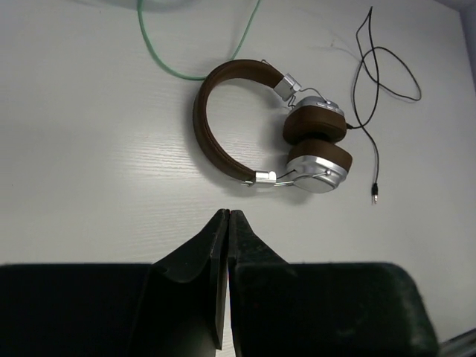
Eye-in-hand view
Question: Need the left-right offset of the brown headband wrt the fingertips. A rough figure will do.
Answer: My estimate is 33 millimeters to the right.

Question: Tool tip moves 80 millimeters along its heading. Still short of the silver ear cup at (306, 166) afterwards? True or false?
Answer: True.

Question: Along the direction of approach, how far does the brown headband lie ahead of the tips? A rough figure will do.
Answer: Roughly 261 millimeters ahead of the tips.

Question: gripper has to go left to reach the silver ear cup at (306, 166)? True or false?
Answer: False.

